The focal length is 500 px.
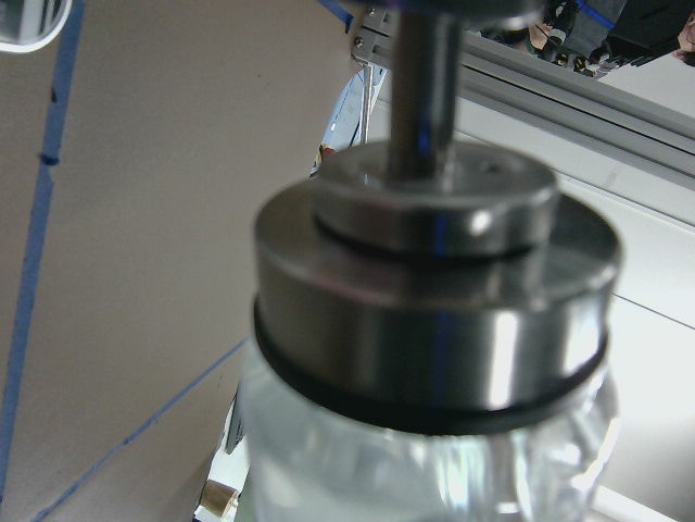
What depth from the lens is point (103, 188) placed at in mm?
268

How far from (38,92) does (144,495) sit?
0.475 metres

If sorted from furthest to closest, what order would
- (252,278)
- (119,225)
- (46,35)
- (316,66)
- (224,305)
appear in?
1. (252,278)
2. (224,305)
3. (316,66)
4. (119,225)
5. (46,35)

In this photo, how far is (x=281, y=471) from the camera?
0.273 meters

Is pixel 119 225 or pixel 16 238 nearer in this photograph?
pixel 16 238

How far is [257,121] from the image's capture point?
0.414 metres

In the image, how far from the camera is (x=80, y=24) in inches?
8.30

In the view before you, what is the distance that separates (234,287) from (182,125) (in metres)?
0.246

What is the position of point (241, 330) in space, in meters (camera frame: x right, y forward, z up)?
(-0.133, 0.624, -0.088)

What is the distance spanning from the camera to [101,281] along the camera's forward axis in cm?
30.1

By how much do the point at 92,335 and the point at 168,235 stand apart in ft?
0.270

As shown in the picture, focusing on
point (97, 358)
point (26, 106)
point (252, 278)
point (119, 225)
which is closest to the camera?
point (26, 106)

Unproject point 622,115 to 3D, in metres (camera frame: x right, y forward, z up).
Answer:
(0.260, 0.476, 0.136)

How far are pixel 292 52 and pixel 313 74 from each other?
0.215ft

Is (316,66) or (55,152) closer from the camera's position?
(55,152)

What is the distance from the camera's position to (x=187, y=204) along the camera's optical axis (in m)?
0.361

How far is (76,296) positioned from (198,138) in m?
0.127

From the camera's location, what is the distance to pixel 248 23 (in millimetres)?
336

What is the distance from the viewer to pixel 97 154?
0.830ft

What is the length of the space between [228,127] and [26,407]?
22.1cm

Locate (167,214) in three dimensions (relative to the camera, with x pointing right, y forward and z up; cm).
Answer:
(-12.3, 34.1, 3.0)

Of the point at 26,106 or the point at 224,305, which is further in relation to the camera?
the point at 224,305

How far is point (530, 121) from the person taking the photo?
50.8 cm
